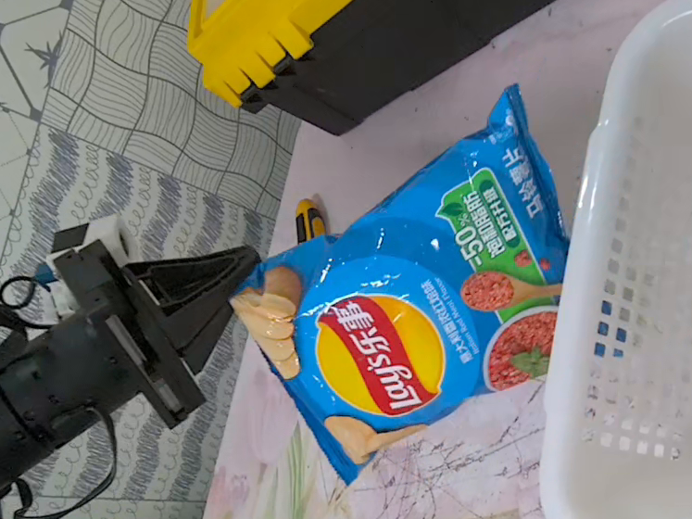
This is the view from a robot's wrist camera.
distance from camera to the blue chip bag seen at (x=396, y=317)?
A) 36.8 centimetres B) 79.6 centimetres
A)
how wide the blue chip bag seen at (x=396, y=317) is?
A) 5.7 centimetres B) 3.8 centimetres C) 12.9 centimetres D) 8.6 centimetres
C)
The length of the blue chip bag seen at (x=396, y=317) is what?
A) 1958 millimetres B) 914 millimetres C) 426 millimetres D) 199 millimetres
D)
